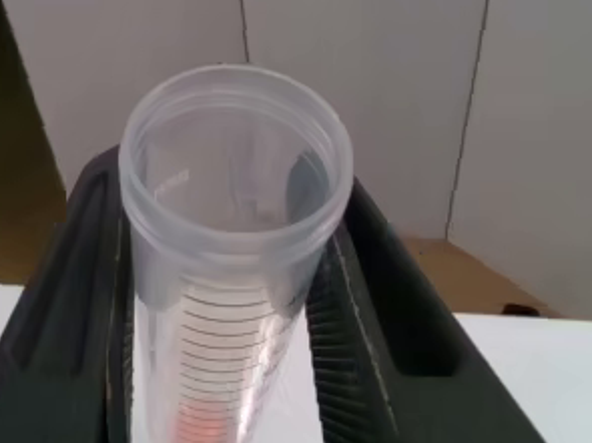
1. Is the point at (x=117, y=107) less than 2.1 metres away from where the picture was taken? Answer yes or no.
yes
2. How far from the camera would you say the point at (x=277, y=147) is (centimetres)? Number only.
11
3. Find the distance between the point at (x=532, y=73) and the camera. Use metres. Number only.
1.12
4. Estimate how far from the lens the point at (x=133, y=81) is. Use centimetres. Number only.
112
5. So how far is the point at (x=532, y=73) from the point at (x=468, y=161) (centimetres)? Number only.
24
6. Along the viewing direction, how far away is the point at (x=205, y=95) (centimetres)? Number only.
10
